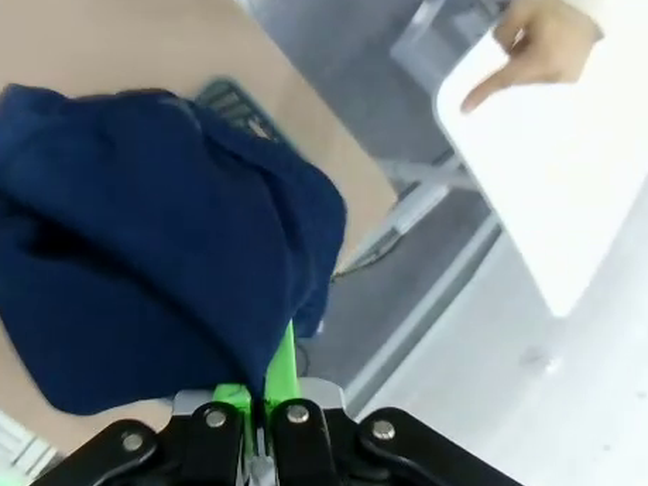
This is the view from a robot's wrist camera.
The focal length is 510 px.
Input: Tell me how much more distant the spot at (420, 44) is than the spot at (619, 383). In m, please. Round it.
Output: 0.4
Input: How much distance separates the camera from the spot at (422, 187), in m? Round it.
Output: 1.9
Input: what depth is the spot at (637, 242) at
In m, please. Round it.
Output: 1.6
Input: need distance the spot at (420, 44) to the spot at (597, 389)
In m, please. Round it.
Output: 1.2
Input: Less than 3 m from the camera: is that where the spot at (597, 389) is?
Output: yes
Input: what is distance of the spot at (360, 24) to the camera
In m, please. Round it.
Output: 1.7
